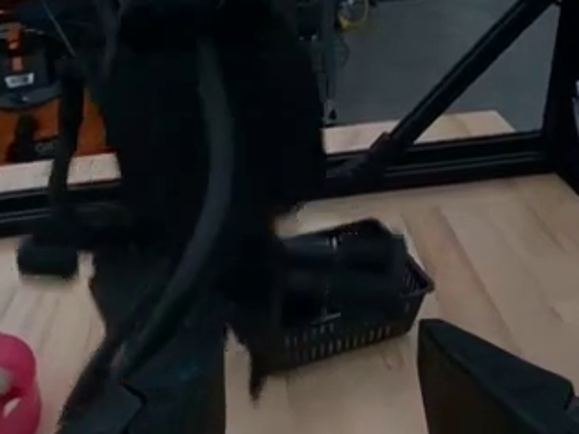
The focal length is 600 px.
Prompt: Estimate how far from the lens the spot at x=413, y=323 is. (in feet) Just the number.
Response: 1.6

Prompt: Is the spot at x=358, y=33 at a shallower depth than the spot at x=43, y=17?
Response: No

Prompt: Say how far the spot at x=35, y=149 is from the spot at x=400, y=44. (in feet) Just the number.
Response: 7.2

Prompt: Has the spot at x=561, y=260 got more than 1 ft of space between it and the camera?
Response: Yes

Prompt: How long would a straight line from the spot at x=413, y=323 to the spot at x=358, y=33 be (feet)? Just the number.
Response: 11.9

